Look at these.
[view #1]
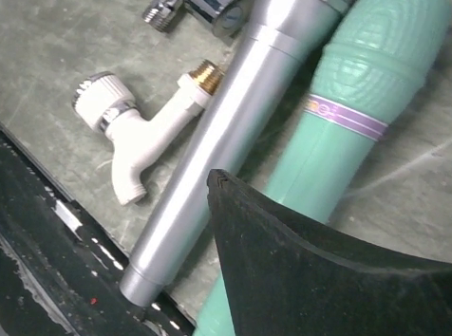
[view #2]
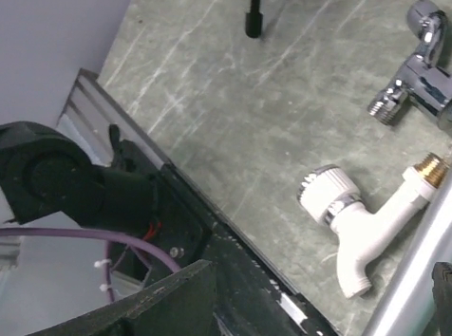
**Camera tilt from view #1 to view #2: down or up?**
Up

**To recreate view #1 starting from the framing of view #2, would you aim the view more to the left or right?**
Right

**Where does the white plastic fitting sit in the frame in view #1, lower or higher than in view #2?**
Higher

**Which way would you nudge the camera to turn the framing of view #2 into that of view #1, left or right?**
Right

